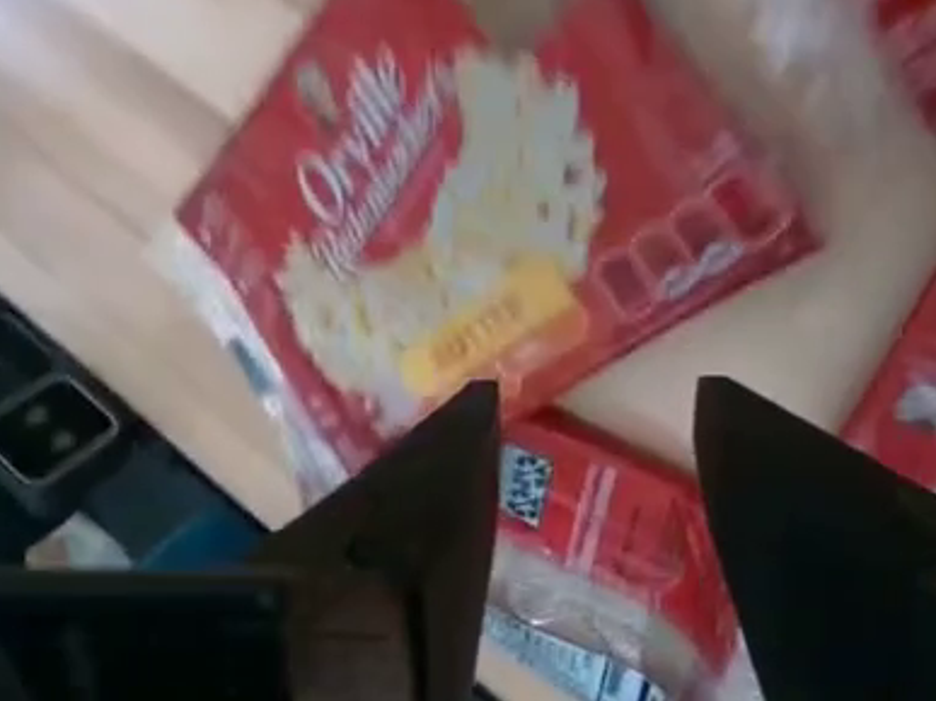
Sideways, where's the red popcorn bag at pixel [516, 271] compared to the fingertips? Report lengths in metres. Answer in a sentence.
Laterally, the red popcorn bag at pixel [516, 271] lies away from the gripper tips by 0.011 m to the left.
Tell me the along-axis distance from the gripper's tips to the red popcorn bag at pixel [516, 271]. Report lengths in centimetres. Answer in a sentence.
Along the tool axis, the red popcorn bag at pixel [516, 271] sits beyond the tool tip by 7.4 cm.
